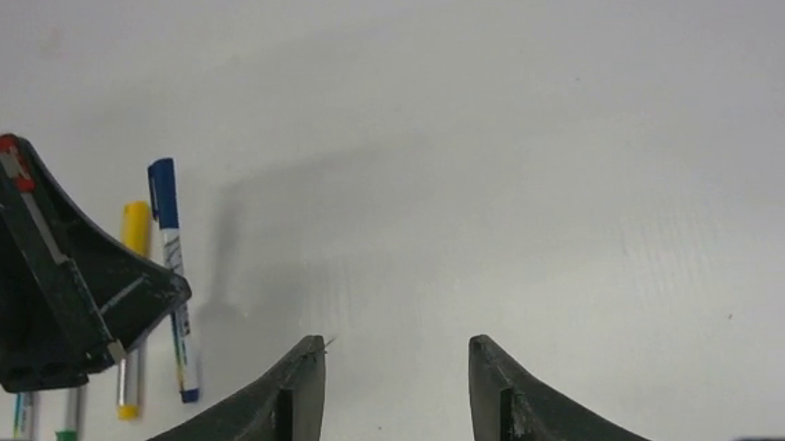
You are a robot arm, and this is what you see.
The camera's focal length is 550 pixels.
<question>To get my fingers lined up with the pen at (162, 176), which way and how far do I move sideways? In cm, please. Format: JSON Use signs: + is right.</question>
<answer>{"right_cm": -13.4}</answer>
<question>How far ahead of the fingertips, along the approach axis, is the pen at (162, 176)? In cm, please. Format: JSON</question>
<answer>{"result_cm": 16.3}</answer>
